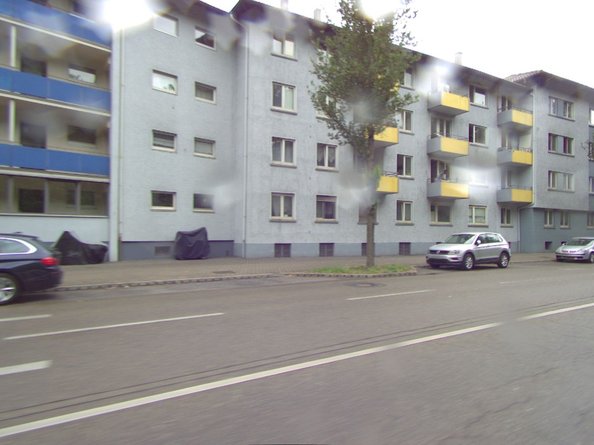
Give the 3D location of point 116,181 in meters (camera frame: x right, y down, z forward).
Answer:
(-7.64, -1.66, 15.36)

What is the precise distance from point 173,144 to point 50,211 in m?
5.76

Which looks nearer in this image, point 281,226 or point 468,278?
point 468,278

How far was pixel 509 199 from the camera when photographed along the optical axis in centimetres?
2754

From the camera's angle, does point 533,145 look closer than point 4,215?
No

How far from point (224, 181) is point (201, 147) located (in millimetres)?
1972

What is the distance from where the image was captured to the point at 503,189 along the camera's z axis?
2599 centimetres

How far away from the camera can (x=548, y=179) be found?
2842cm

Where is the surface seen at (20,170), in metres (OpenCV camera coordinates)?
(-10.19, -1.84, 13.38)

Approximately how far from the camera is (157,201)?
19.0 metres

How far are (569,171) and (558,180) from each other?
172 cm

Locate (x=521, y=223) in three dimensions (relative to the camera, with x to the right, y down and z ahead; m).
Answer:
(16.76, 0.03, 27.52)

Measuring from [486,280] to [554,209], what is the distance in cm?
2284

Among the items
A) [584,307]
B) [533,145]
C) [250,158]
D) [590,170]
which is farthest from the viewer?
[590,170]

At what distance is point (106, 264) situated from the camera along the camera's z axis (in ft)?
44.3

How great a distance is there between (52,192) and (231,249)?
27.0 feet

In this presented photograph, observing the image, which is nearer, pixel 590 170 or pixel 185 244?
pixel 185 244

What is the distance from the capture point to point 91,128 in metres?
16.4

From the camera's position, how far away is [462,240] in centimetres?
1592

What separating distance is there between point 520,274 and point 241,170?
12.6 metres

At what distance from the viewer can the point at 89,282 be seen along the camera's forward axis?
32.4 ft

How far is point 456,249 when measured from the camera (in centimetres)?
1574

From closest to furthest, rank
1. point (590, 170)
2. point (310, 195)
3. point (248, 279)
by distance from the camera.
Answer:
point (248, 279)
point (310, 195)
point (590, 170)
